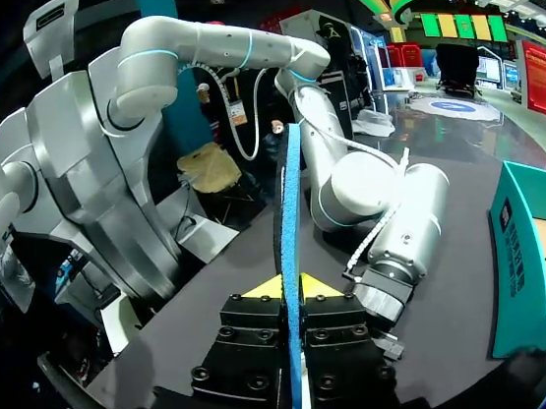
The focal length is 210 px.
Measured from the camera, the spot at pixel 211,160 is 219.0 cm away.
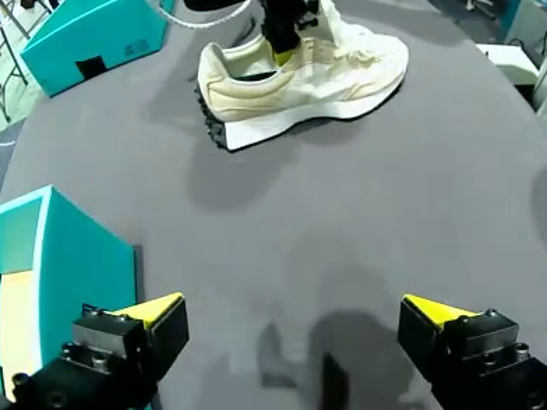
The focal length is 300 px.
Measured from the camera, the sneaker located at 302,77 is 29.0 cm away.
